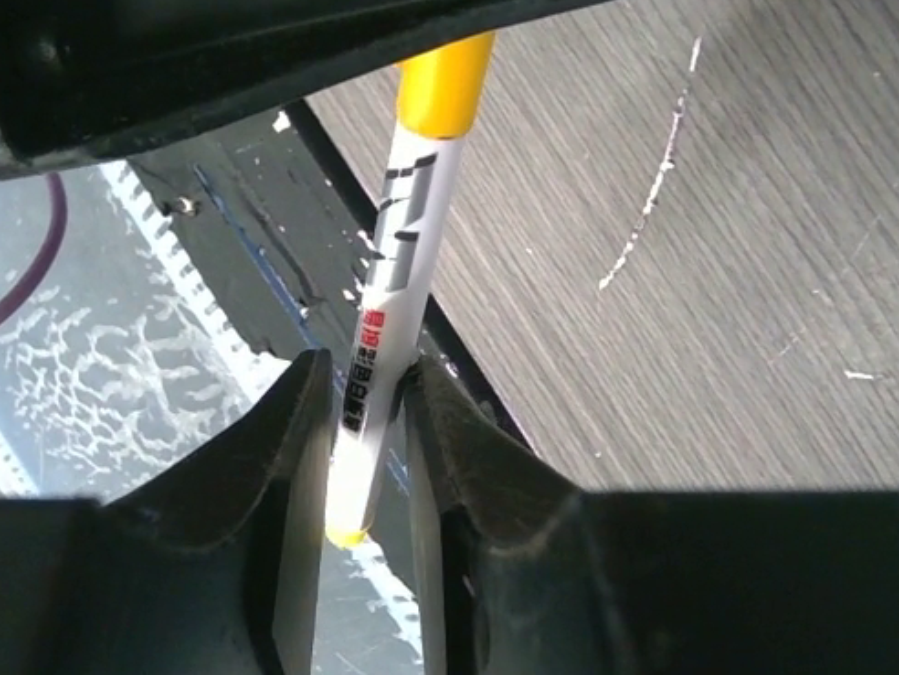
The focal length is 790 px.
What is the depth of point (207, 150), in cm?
33.4
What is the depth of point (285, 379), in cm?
12.2
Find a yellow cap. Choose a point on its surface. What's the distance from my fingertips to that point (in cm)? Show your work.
Where the fingertips would meet: at (363, 364), depth: about 14.9 cm
Yellow cap: at (439, 75), depth: about 10.8 cm
Ahead = object depth - fingertip depth = 10.8 - 14.9 = -4.1 cm
Right of the fingertips: about 1.1 cm
Down from the fingertips: about -4.4 cm
Distance = sqrt(ahead^2 + right^2 + down^2) = sqrt((-4.1)^2 + 1.1^2 + (-4.4)^2) = 6.1 cm
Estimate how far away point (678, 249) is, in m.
0.225
